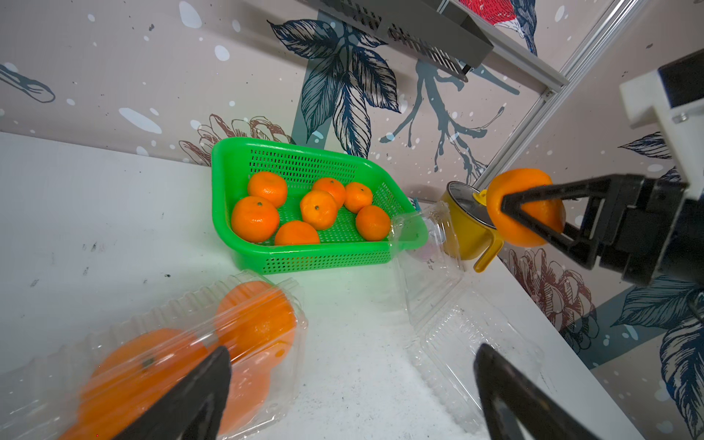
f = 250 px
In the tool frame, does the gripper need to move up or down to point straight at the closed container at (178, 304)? Down
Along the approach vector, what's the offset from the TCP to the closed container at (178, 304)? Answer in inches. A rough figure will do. 7 in
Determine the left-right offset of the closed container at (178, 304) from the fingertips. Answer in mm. Left: 219 mm
